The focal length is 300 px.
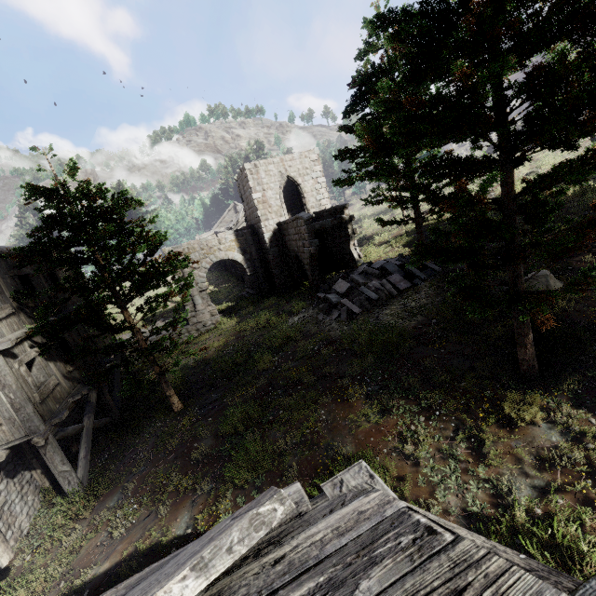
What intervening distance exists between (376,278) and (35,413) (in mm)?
13769

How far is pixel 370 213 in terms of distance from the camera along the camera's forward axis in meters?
38.8

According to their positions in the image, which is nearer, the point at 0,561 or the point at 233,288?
the point at 0,561

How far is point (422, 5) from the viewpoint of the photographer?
530 centimetres

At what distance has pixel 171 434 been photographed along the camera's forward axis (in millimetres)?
10648

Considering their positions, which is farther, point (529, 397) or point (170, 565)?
point (529, 397)

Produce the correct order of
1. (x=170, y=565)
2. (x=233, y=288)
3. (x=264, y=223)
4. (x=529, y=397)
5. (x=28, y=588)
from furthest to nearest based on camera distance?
(x=233, y=288) > (x=264, y=223) > (x=28, y=588) > (x=529, y=397) > (x=170, y=565)

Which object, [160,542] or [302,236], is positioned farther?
[302,236]

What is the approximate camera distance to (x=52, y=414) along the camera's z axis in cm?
952

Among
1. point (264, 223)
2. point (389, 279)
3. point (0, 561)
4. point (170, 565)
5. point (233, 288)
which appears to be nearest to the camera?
point (170, 565)

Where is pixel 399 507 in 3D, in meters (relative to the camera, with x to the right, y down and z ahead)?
(0.55, 1.15, 1.63)

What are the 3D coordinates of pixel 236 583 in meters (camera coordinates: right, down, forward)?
(-0.34, 1.56, 1.62)

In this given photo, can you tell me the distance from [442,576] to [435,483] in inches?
220

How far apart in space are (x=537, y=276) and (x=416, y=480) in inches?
304

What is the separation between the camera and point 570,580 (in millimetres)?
916

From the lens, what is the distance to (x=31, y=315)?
10.6 m

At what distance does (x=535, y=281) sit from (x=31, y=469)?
1848 centimetres

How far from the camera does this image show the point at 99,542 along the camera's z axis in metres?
7.53

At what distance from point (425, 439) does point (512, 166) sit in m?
5.83

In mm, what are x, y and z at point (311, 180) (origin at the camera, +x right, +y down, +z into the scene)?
(1046, -9123, 23078)

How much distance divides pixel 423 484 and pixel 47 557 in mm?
10018

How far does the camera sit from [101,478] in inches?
412

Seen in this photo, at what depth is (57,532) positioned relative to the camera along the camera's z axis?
8.23m
